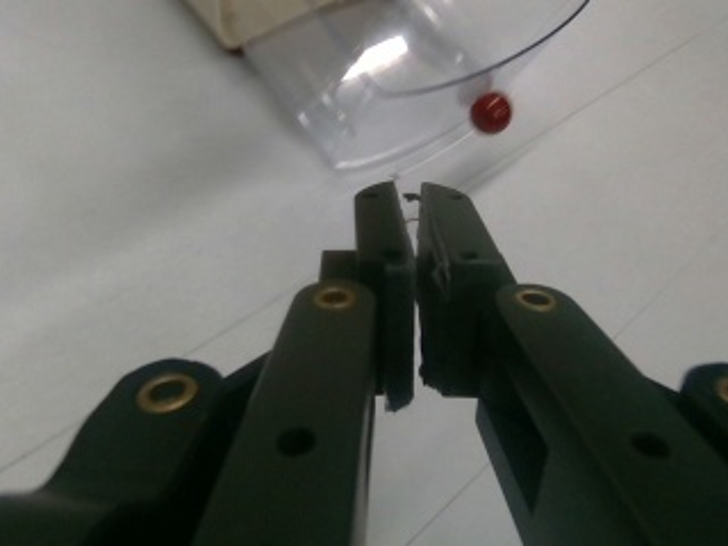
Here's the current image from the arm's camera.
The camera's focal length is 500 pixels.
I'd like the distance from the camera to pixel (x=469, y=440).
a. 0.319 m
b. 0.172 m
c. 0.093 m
b
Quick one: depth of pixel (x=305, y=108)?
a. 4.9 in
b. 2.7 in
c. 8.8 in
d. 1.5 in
c
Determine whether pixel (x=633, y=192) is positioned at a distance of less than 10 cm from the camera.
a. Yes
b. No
b
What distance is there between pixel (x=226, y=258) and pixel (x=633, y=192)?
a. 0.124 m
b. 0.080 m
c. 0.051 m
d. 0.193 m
d
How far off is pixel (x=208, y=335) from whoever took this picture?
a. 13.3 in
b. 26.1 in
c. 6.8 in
c
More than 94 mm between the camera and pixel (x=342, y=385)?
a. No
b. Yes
a
